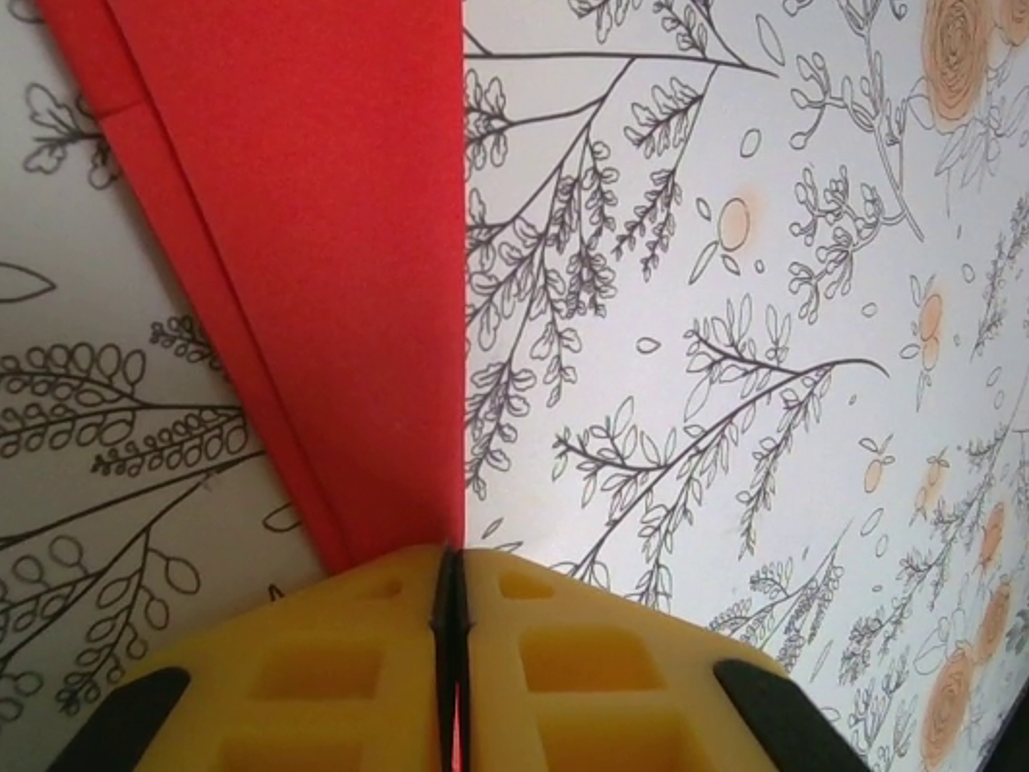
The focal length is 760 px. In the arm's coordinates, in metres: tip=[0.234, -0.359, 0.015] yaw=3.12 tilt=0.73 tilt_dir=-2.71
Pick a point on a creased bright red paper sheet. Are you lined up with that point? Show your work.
Creased bright red paper sheet: pixel (295, 132)
Where the gripper would land, going straight down: (438, 577)
Gap right in the image ≈ -0.019 m
Gap up in the image ≈ 0.055 m
Image right, in the arm's axes = (cos(yaw), sin(yaw)) = (cos(3.12), sin(3.12)) = (-1.000, 0.022)
Image up, in the arm's axes = (-sin(yaw), cos(yaw)) = (-0.022, -1.000)
Move = gap right × image right + gap up × image up = -0.019 × (-1.000, 0.022) + 0.055 × (-0.022, -1.000) = (0.018, -0.055) m
New position = tip + move = (0.234, -0.359) + (0.018, -0.055) = (0.252, -0.414) m
Length of the move = √(0.018² + (-0.055)²) = 0.058 m
Lined up (within 0.02 m)? 0.058 ≥ 0.02, so no
